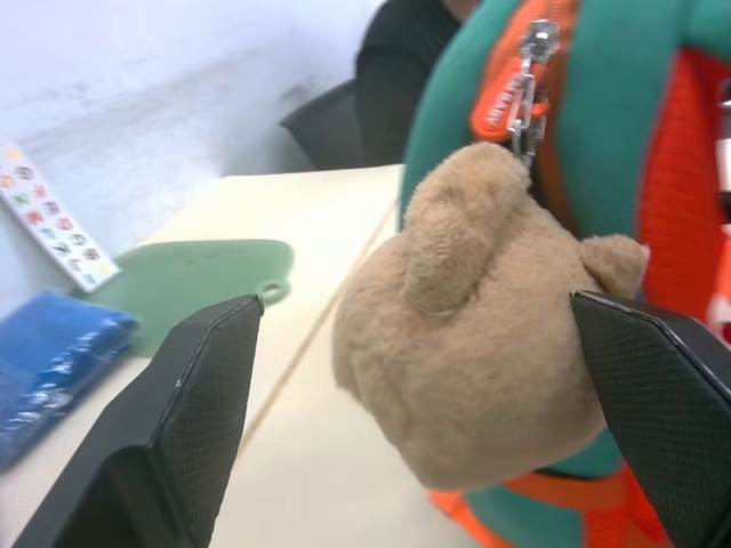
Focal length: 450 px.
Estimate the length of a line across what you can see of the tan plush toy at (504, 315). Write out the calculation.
Real size ≈ 6.4 cm
Endpoints: (402, 458), (565, 231)
Size in pixels = √((565 - 402)² + (458 - 231)²) = 279 px
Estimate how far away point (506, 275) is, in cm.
9.6
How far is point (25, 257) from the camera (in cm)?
54.5
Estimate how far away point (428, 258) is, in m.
0.091
